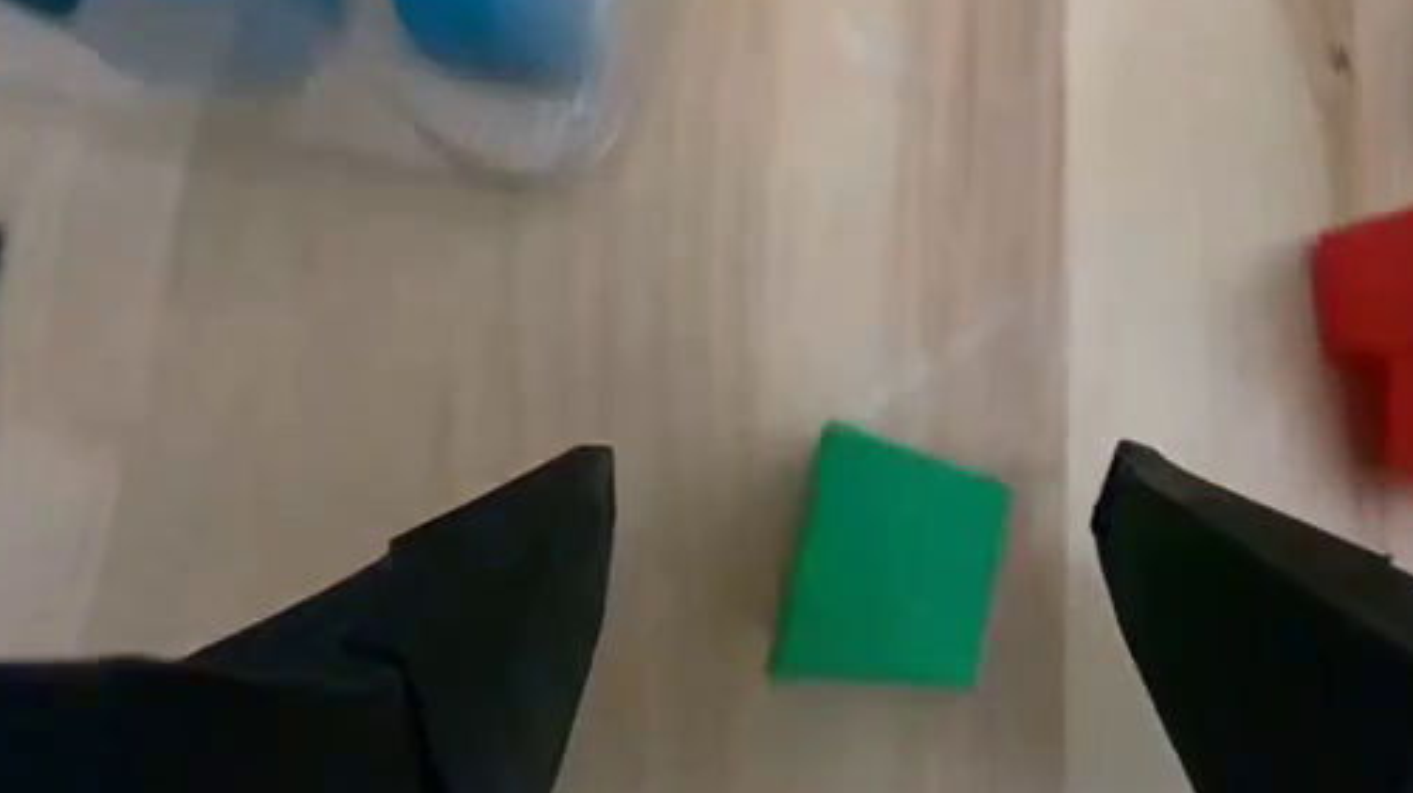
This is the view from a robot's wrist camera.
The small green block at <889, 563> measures 0.027 m across.
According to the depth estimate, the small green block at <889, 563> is 0.119 m from the camera.
